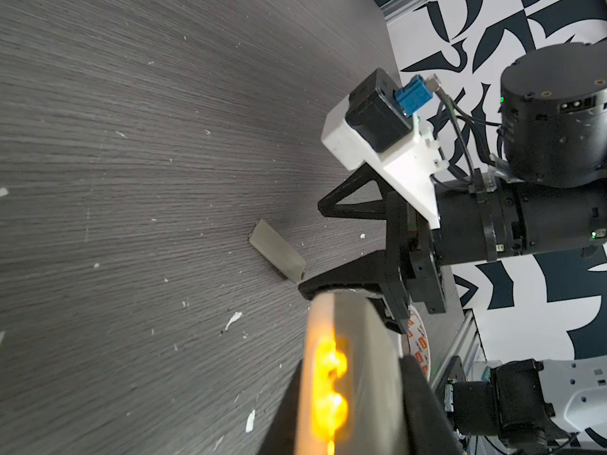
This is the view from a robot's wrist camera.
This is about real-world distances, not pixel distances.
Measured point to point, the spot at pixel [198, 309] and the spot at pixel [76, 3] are 7.1 inches apart.
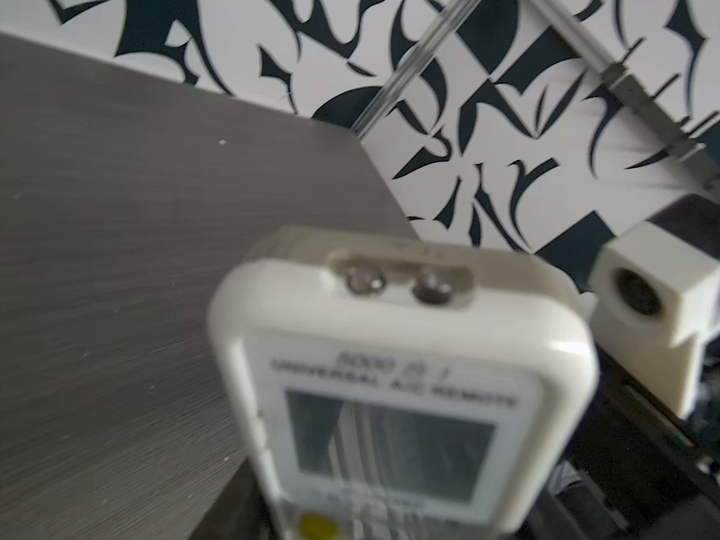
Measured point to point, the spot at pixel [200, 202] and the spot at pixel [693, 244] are 18.4 inches apart.
